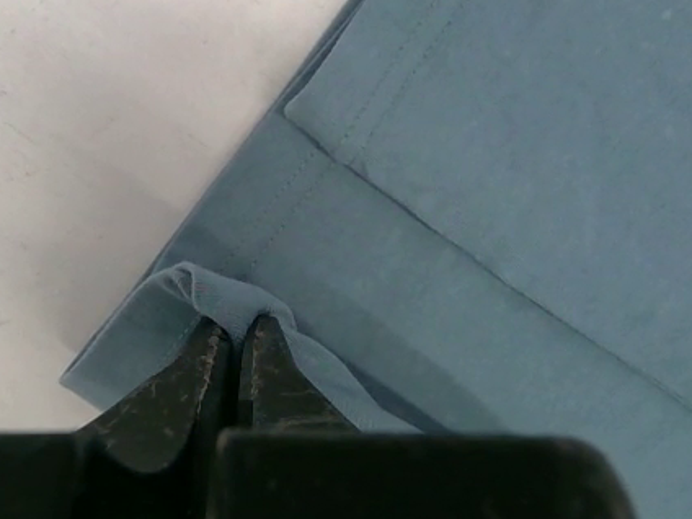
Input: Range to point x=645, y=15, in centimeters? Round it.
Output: 19 centimeters
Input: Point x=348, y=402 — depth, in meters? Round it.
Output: 0.19 meters
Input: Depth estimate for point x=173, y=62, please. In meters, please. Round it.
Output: 0.17 meters
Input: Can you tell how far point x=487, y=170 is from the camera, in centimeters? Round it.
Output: 19 centimeters
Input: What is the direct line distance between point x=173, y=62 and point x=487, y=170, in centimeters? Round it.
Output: 9 centimeters
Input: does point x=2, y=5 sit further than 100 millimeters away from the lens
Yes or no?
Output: Yes
